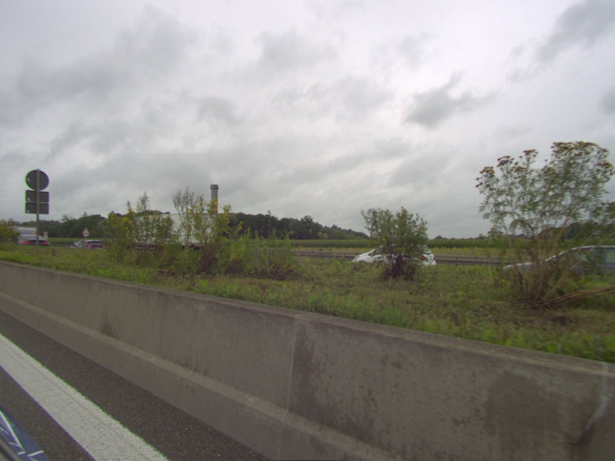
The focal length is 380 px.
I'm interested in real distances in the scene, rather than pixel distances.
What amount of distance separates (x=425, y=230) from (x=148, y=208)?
241 inches

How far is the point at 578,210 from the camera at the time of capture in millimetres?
3318

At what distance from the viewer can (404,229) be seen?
4.66 m

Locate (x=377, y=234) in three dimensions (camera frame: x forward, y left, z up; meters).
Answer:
(4.88, -0.89, -0.05)

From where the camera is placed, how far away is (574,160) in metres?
3.34

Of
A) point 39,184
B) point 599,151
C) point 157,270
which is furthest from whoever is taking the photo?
point 39,184

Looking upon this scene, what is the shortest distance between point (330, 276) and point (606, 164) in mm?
3292

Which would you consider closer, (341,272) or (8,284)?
(341,272)

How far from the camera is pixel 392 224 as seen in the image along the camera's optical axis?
469 centimetres

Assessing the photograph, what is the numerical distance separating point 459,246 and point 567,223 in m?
81.6

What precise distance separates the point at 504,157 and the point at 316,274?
9.31ft

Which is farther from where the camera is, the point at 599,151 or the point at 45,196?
the point at 45,196

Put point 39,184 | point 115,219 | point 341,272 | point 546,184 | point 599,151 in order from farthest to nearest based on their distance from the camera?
point 39,184, point 115,219, point 341,272, point 546,184, point 599,151

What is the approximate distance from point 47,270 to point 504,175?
22.7 feet

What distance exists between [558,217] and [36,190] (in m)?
16.4

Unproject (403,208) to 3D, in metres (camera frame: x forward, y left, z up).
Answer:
(4.52, -1.13, 0.25)

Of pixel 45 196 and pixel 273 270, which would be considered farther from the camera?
pixel 45 196

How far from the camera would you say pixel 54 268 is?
6947 millimetres

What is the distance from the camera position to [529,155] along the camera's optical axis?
369 cm

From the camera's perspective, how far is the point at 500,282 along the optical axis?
13.4 ft

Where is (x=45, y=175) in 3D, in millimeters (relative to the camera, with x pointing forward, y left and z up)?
(14454, 9838, 1999)

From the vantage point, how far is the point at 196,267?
21.4 ft

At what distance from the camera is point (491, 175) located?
12.1 feet
